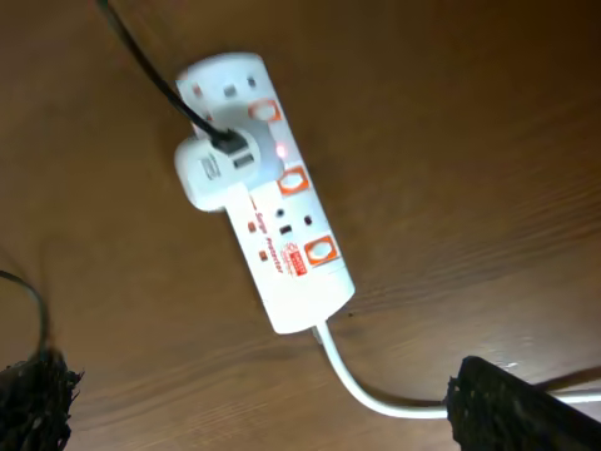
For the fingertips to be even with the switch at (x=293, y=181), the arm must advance 20.8 cm.
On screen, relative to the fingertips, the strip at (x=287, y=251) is higher.
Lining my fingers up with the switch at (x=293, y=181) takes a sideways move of 2.0 cm right.
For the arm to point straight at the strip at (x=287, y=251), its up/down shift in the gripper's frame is 6.7 cm down.
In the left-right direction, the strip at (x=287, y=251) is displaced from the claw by 1.5 cm right.
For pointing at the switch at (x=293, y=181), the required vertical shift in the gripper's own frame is down.
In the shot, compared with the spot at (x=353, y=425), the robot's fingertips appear higher.
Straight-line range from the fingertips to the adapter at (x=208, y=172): 18.9 cm.
